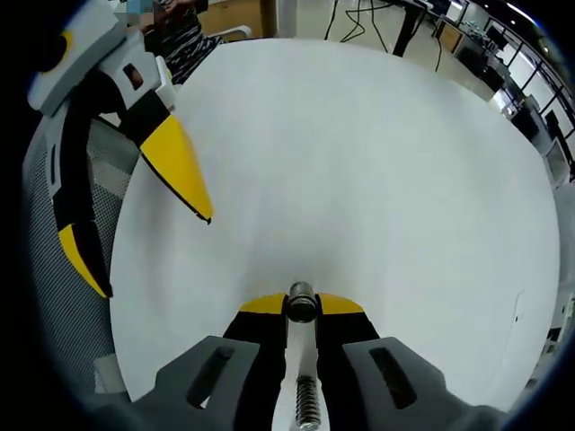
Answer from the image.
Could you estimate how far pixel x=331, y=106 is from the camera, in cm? Estimated at 18.8 cm.
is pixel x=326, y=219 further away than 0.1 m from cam yes
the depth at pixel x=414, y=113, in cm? The depth is 19.1 cm.
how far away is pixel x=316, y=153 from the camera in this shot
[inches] Looks like 6.7 in.
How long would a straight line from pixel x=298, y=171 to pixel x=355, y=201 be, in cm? Close to 5.5 cm.
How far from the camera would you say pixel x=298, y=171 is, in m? Around 0.163 m.
